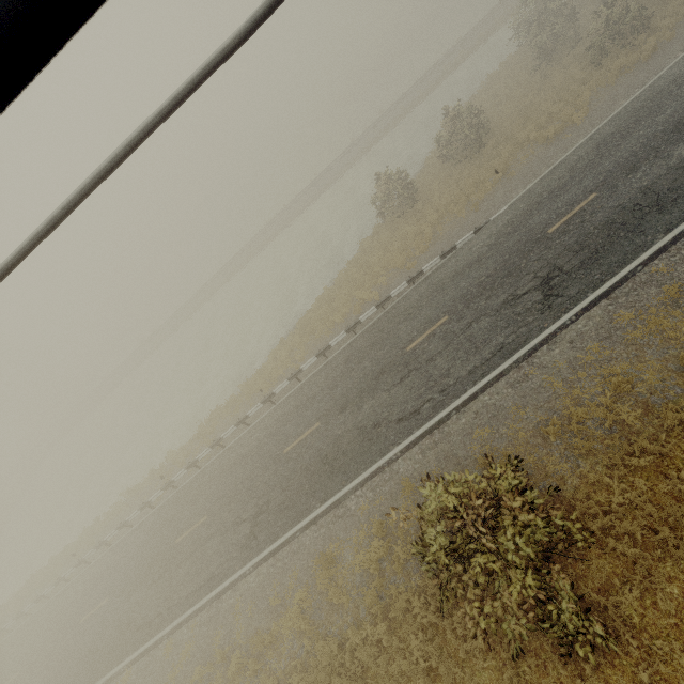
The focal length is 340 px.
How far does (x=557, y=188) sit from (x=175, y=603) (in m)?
24.4

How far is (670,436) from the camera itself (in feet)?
26.8

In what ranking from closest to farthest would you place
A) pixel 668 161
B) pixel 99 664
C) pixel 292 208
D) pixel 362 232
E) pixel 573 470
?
1. pixel 573 470
2. pixel 668 161
3. pixel 99 664
4. pixel 362 232
5. pixel 292 208

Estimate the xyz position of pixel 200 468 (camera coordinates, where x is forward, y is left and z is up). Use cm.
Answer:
(1992, 825, -738)

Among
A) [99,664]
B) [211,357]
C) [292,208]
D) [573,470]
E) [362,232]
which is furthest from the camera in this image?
[292,208]

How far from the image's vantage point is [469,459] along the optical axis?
10.6 meters

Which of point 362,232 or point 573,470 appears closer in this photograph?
point 573,470

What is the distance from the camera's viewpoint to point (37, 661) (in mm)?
18266

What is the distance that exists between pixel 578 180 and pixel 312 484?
55.7ft

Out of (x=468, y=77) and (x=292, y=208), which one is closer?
(x=468, y=77)

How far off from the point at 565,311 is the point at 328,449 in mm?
10158

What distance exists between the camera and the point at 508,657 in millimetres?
7652

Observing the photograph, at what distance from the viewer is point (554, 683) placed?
273 inches

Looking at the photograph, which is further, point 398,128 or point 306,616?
point 398,128

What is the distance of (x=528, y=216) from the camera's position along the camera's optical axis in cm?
1523

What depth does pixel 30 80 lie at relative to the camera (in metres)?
0.32

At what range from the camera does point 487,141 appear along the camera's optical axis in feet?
72.3

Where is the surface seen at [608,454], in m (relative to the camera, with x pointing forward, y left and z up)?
(8.52, -6.64, -2.81)
